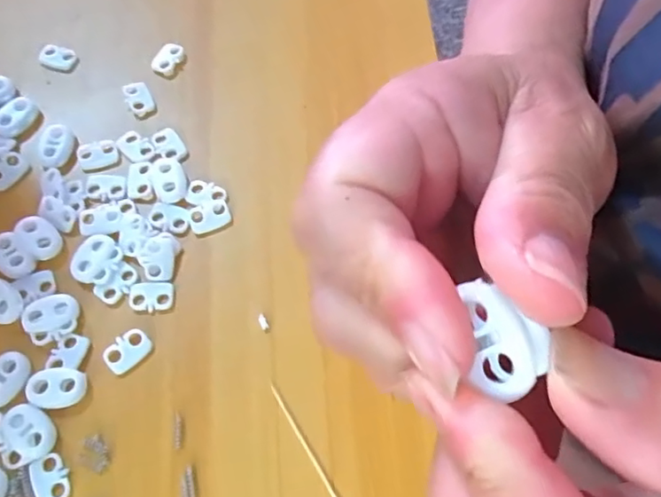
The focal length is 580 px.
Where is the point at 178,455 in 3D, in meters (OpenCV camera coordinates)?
(-0.058, 0.079, 0.221)

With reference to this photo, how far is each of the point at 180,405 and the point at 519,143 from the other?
0.166 meters

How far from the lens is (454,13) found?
105.0 cm

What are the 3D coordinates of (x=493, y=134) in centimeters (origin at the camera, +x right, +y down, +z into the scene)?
(3.7, -2.6, 13.0)

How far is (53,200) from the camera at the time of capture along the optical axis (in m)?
0.258

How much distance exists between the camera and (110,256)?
25.0 cm

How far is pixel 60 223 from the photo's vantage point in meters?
0.258

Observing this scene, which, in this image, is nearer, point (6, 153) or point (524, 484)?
point (524, 484)

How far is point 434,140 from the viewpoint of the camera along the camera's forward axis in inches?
4.78

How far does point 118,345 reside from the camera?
0.236 metres

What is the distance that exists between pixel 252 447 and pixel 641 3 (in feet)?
0.645

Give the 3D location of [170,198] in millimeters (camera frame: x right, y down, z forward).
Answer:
(-73, -23, 264)

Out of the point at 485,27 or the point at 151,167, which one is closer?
the point at 485,27

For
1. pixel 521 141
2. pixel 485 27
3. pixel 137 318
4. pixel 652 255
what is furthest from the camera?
pixel 137 318

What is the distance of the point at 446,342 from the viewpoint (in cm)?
9.7

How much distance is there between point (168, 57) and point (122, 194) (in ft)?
0.264

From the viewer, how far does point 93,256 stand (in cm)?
24.9

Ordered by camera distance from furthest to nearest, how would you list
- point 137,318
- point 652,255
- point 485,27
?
1. point 137,318
2. point 485,27
3. point 652,255

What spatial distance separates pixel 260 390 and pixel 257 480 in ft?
0.110

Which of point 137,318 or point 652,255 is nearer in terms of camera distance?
point 652,255

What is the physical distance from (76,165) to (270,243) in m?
0.100

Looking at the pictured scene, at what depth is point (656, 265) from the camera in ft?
0.535

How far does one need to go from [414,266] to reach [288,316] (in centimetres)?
15.0
